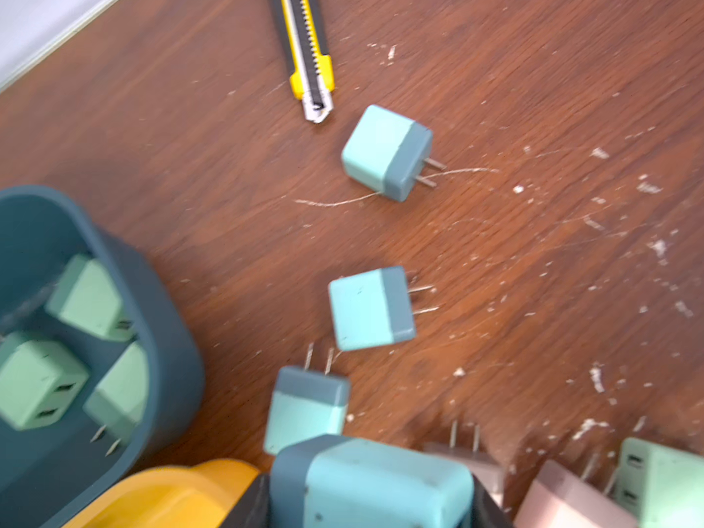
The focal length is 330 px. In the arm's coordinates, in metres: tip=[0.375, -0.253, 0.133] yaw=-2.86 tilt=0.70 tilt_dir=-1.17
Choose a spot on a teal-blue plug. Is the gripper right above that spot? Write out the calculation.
Teal-blue plug: pixel (374, 498)
Where the gripper would land: (361, 479)
Error right in the image ~ 0.006 m
Error up in the image ~ 0.007 m (measured parallel to the ground, though from here the point appears below the landing spot)
Image right, in the arm's axes = (cos(yaw), sin(yaw)) = (cos(-2.86), sin(-2.86)) = (-0.961, -0.278)
Image up, in the arm's axes = (-sin(yaw), cos(yaw)) = (0.278, -0.961)
Move = error right * image right + error up * image up = 0.006 * (-0.961, -0.278) + 0.007 * (0.278, -0.961) = (-0.004, -0.008) m
New position = tip + move = (0.375, -0.253) + (-0.004, -0.008) = (0.371, -0.261) m
Length of the move = sqrt((-0.004)**2 + (-0.008)**2) = 0.009 m
Lined up (within 0.02 m)? 0.009 < 0.02, so yes
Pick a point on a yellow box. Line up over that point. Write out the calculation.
Yellow box: pixel (173, 503)
Where the gripper would land: (361, 479)
Error right in the image ~ -0.126 m
Error up in the image ~ -0.045 m
Image right, in the arm's axes = (cos(yaw), sin(yaw)) = (cos(-2.86), sin(-2.86)) = (-0.961, -0.278)
Image up, in the arm's axes = (-sin(yaw), cos(yaw)) = (0.278, -0.961)
Move = error right * image right + error up * image up = -0.126 * (-0.961, -0.278) + (-0.045) * (0.278, -0.961) = (0.109, 0.078) m
New position = tip + move = (0.375, -0.253) + (0.109, 0.078) = (0.484, -0.175) m
Length of the move = sqrt(0.109**2 + 0.078**2) = 0.134 m
Lined up already (within 0.02 m)? 0.134 >= 0.02, so no
